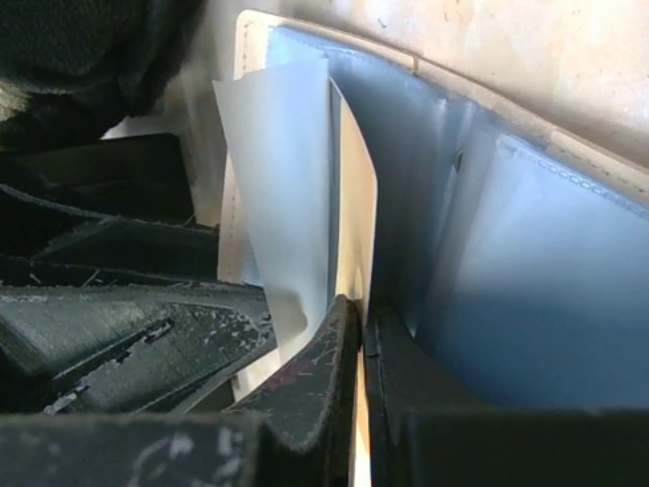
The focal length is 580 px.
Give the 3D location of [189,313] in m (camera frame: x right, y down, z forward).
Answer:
(-0.034, 0.018, 0.154)

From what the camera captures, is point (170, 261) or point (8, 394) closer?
point (8, 394)

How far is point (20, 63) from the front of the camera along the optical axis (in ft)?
0.604

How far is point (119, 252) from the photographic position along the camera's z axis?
0.177 metres

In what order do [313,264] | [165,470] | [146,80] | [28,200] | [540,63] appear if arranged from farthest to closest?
[146,80] > [28,200] > [313,264] > [540,63] > [165,470]

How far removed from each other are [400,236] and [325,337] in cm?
3.6

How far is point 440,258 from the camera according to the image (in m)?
0.127

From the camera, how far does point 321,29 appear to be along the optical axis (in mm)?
153

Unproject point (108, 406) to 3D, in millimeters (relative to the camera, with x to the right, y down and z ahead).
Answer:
(-57, 43, 161)

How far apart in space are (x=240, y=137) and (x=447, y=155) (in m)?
0.061

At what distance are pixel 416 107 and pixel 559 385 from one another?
65 millimetres

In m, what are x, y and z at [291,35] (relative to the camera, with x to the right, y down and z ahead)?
(-0.009, -0.057, 0.158)

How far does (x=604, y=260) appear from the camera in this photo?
9.5cm

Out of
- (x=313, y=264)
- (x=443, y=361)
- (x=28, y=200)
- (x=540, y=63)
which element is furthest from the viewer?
(x=28, y=200)

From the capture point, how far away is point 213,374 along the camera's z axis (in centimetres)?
16.4

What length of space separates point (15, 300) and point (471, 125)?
0.108 meters

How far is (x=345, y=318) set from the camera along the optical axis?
122mm

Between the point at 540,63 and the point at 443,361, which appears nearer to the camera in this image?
the point at 540,63

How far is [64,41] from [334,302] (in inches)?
4.71

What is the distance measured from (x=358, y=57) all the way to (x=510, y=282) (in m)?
0.066

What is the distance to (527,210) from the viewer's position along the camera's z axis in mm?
107

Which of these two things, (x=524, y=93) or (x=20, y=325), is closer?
(x=524, y=93)

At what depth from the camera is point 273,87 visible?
5.92 inches
